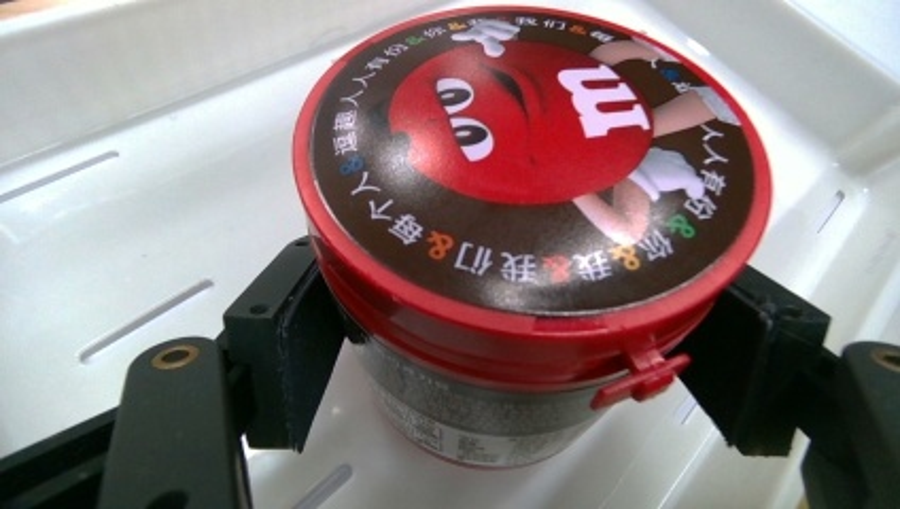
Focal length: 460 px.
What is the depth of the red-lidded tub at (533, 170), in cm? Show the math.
True size ≈ 6.8 cm
Opposite edges: (340, 301), (743, 117)
Size in pixels = √((743 - 340)² + (301 - 117)²) = 443 px
Distance from the camera = focal length × true size / size in pixels = 460 × 6.8 / 443 = 7.1 cm
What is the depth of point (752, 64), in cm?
22.3
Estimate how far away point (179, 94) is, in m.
0.16
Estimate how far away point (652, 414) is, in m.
0.14
